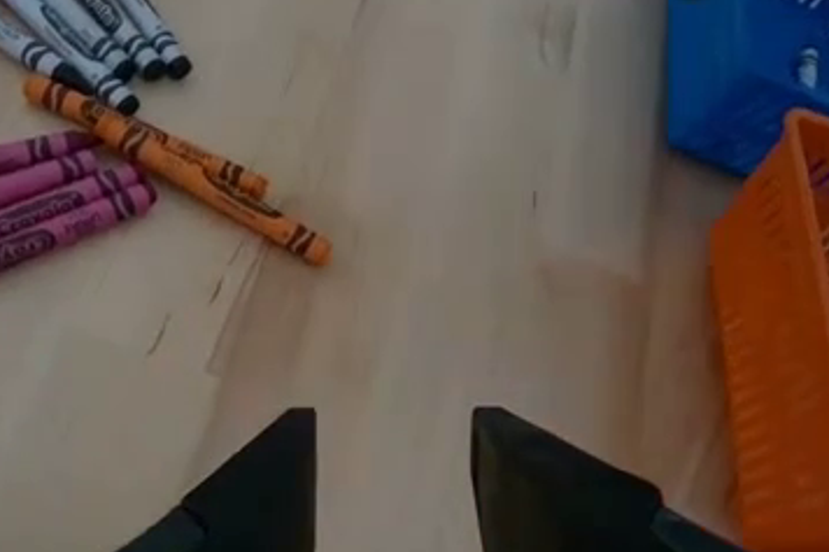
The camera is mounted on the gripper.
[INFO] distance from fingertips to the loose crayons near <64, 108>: 18.4 cm
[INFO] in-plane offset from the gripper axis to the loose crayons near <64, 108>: 9.8 cm to the left / 3.7 cm up
